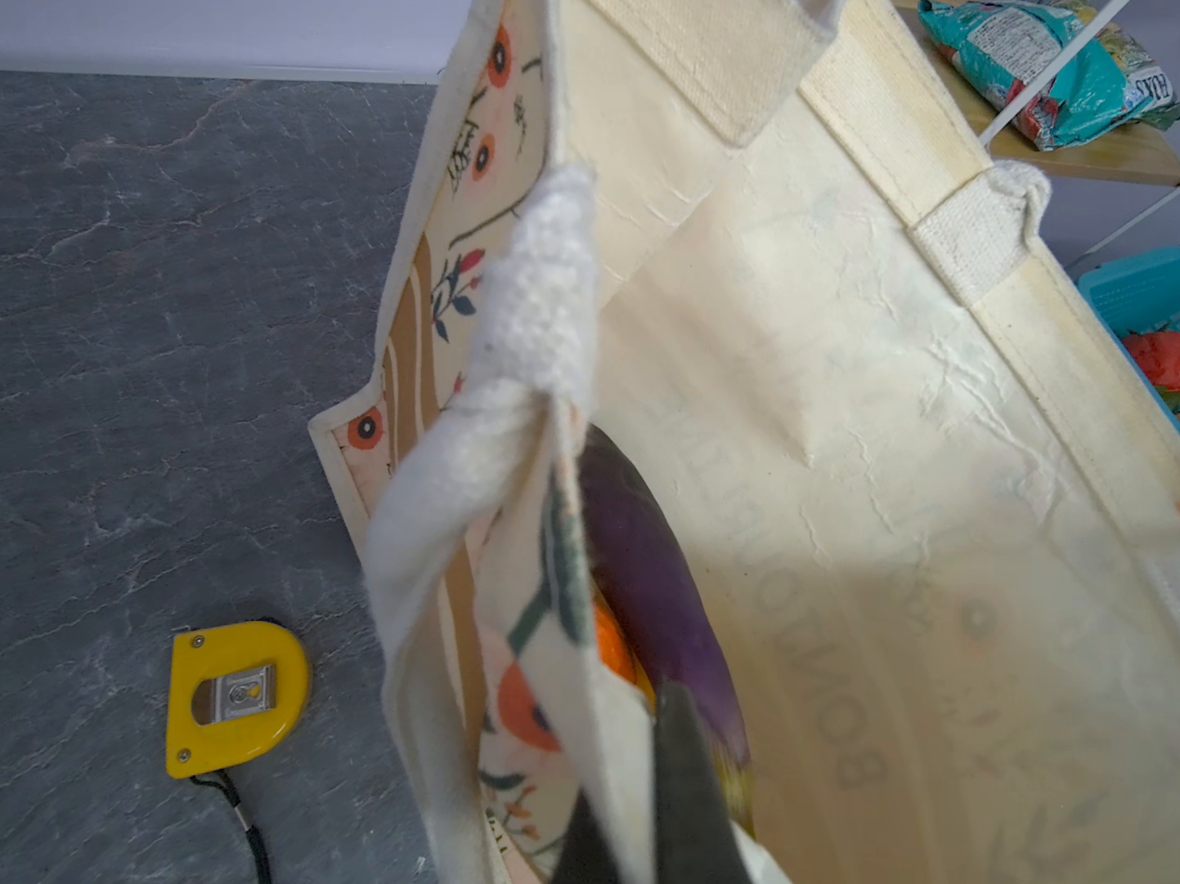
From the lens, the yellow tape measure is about twenty-five centimetres away.
